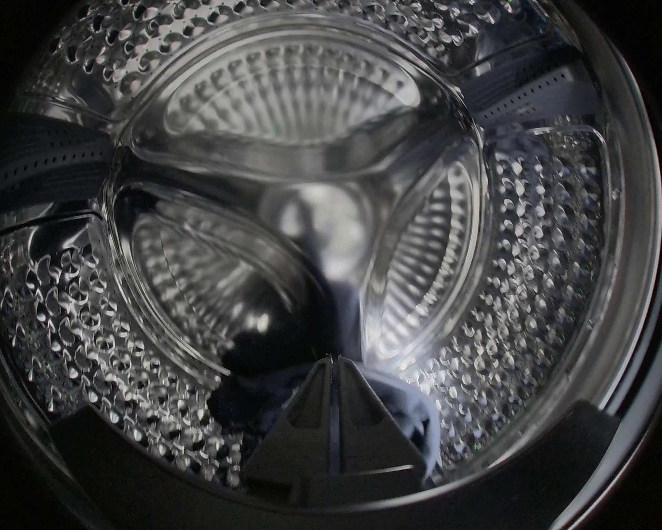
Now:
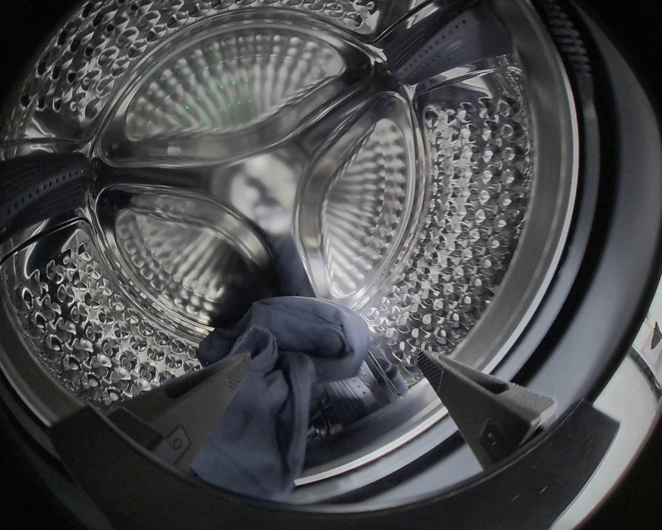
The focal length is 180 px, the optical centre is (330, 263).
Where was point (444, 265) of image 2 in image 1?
[505, 332]
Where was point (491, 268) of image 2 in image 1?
[556, 340]
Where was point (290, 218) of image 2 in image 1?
[352, 263]
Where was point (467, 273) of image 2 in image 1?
[529, 344]
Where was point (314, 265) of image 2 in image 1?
[365, 321]
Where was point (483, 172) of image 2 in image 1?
[554, 234]
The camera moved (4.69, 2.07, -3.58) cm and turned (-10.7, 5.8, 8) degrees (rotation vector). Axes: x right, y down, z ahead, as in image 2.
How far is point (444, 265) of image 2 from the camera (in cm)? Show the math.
Same point in image 1: (505, 332)
Lens distortion: too large to triangulate
Depth ≈ 22.6 cm
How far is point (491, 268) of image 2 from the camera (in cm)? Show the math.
Same point in image 1: (556, 340)
Lens distortion: too large to triangulate
Depth ≈ 16.3 cm
